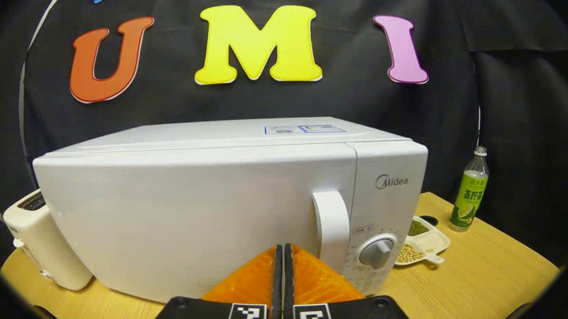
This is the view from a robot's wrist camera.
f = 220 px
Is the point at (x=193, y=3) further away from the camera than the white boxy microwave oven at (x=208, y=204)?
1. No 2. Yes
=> 2
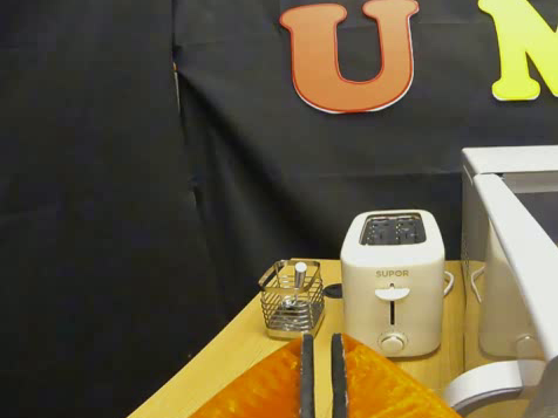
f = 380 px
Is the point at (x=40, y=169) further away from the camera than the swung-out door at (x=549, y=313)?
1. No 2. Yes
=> 2
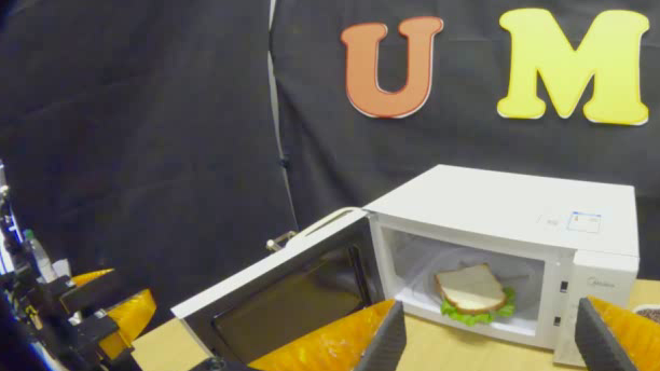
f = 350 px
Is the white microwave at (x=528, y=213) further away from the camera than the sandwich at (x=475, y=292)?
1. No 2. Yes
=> 1
